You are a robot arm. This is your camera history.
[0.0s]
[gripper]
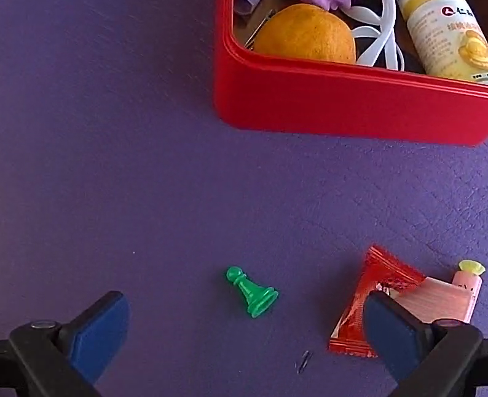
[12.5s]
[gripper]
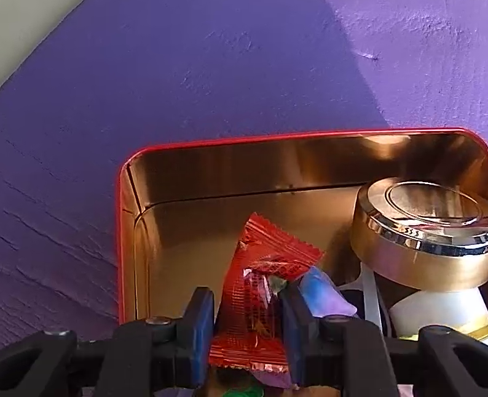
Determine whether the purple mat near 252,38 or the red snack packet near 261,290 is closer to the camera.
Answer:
the red snack packet
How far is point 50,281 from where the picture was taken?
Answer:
0.220 meters
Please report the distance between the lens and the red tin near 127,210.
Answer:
0.187 meters
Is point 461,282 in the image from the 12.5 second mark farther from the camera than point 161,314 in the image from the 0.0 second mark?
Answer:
no
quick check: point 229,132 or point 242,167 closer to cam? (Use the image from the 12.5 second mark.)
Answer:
point 242,167
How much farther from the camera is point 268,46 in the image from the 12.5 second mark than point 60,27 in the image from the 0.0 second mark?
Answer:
0.059 meters
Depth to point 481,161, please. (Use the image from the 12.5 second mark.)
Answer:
0.205 meters
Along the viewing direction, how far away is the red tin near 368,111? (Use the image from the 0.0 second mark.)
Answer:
0.224 meters
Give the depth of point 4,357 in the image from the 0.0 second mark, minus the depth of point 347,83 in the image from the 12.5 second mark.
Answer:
-0.212 meters
